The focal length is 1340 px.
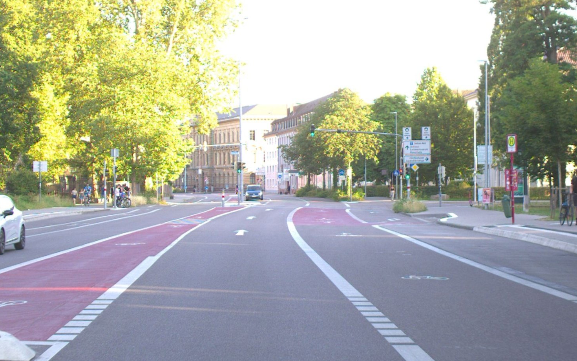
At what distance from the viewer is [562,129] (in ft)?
176

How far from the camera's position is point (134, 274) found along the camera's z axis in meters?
22.9

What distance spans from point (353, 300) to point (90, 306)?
11.7ft

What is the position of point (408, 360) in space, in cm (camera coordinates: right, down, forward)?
(105, 158, 1185)

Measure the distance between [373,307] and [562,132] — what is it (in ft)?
125

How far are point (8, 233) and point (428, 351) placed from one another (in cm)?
2074

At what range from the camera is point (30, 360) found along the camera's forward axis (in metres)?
11.5

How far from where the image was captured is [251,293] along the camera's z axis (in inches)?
761

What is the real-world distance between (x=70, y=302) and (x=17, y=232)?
48.5ft

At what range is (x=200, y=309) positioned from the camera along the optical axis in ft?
54.7

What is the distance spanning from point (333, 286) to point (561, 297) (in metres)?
3.51

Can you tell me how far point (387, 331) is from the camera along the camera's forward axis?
1435 cm

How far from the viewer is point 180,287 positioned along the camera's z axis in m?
20.3

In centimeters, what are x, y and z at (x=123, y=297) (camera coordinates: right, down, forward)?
(-227, 159, 1845)

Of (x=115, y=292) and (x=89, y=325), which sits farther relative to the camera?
(x=115, y=292)

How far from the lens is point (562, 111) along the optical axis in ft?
175

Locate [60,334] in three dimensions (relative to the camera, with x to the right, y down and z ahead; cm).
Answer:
(-234, 157, 1376)

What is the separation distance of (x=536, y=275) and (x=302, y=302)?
7.68 meters

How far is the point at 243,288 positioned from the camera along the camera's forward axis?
66.0ft
